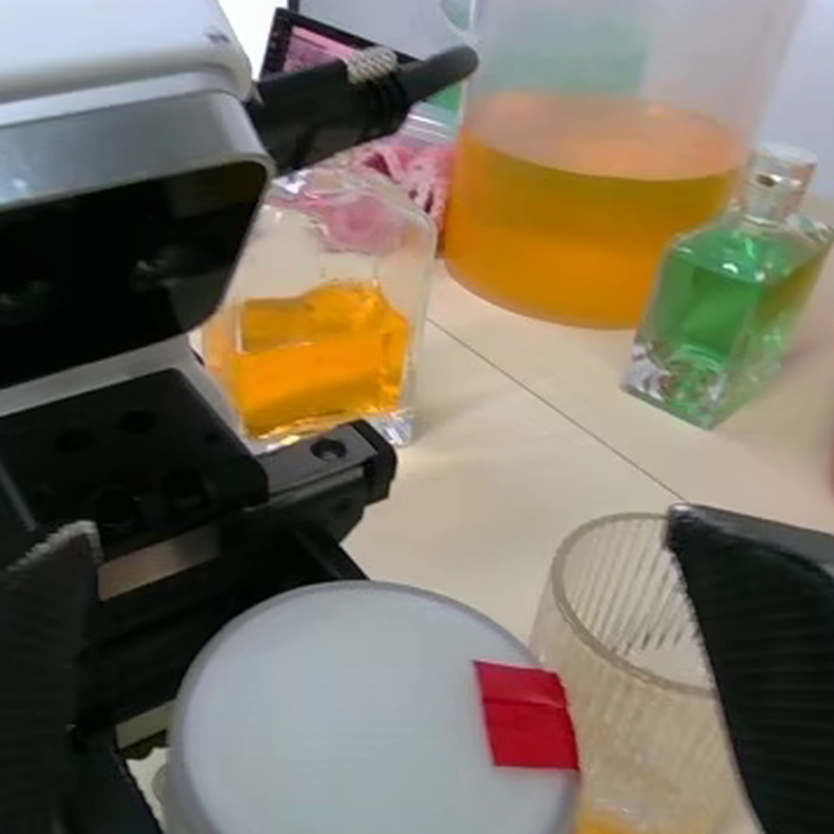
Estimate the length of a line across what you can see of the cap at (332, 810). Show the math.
Actual size ≈ 4.2 cm
Edges: (161, 810), (574, 810)
Size in pixels = 574 - 161 = 413 px
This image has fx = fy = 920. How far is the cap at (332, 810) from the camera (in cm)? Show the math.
Distance = focal length · actual size / size in pixels = 920 · 4.2 / 413 = 9.4 cm
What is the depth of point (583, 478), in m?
0.431
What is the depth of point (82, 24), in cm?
10.0
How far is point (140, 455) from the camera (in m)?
0.137
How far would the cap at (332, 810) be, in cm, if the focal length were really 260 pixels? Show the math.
Distance = focal length · actual size / size in pixels = 260 · 4.2 / 413 = 2.6 cm
